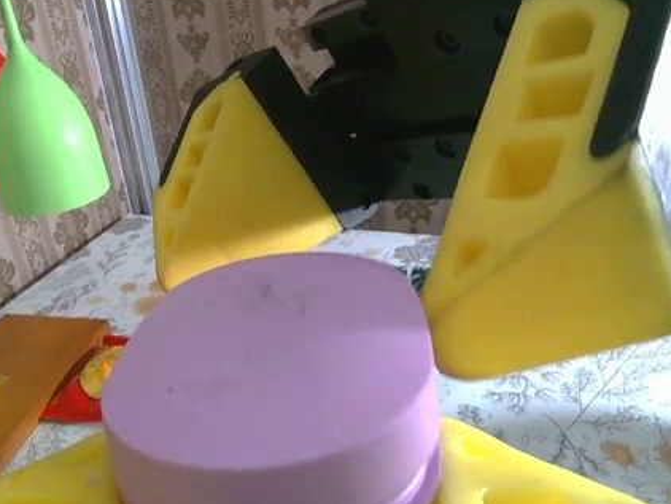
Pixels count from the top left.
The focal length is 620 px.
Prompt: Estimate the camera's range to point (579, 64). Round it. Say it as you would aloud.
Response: Four inches

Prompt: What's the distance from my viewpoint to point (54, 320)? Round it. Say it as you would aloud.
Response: Twenty-four inches

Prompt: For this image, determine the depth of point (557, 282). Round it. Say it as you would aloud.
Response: Four inches

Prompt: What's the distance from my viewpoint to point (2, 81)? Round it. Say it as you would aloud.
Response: Sixteen inches

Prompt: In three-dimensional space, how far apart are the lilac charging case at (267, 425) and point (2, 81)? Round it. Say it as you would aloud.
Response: Seventeen inches

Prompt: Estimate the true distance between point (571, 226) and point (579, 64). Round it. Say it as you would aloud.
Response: One inch

